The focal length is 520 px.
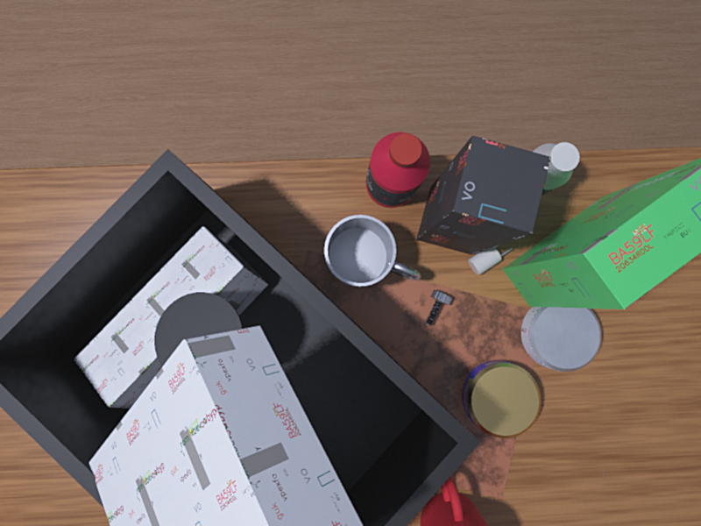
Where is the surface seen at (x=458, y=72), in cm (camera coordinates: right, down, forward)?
(30.1, -53.0, 145.3)

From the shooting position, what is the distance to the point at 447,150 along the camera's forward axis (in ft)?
4.71

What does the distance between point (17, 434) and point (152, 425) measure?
0.35 meters

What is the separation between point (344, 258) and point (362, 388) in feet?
0.52

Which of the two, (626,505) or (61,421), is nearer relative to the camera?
(61,421)

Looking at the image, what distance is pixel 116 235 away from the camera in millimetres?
484

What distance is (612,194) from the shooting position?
2.006 feet

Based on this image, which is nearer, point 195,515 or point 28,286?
point 195,515

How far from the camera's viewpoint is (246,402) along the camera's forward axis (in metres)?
0.34

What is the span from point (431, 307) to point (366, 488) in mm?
218

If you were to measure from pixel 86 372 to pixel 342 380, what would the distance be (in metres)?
0.28

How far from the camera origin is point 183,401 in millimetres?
350

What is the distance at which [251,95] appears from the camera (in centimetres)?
143.6

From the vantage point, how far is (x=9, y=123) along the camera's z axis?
141.5 centimetres

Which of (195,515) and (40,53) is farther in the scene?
(40,53)

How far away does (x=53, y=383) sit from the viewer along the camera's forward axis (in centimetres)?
51.6

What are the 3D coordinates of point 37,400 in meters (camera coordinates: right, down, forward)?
(-0.284, 0.124, 0.473)
